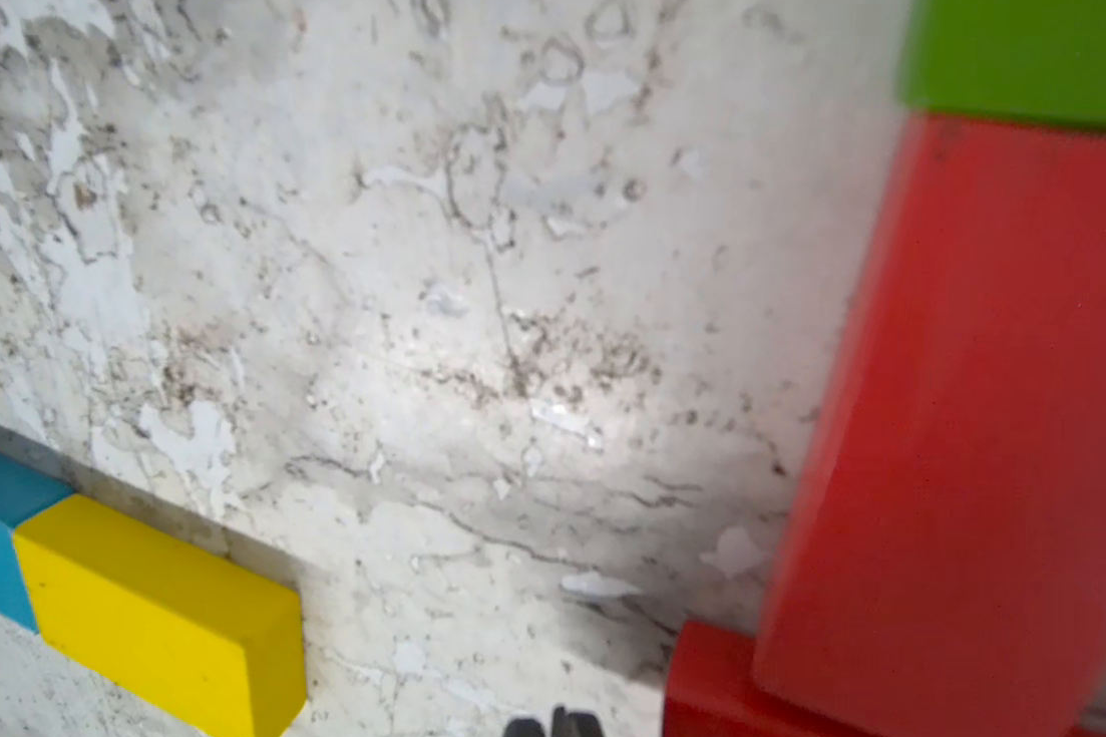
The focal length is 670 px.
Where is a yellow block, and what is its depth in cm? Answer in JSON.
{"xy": [163, 617], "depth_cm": 12.5}
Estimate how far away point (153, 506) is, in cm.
14.0
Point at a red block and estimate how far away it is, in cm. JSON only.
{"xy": [1100, 283], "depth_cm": 5.3}
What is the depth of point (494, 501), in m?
0.104
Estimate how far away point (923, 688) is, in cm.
7.1
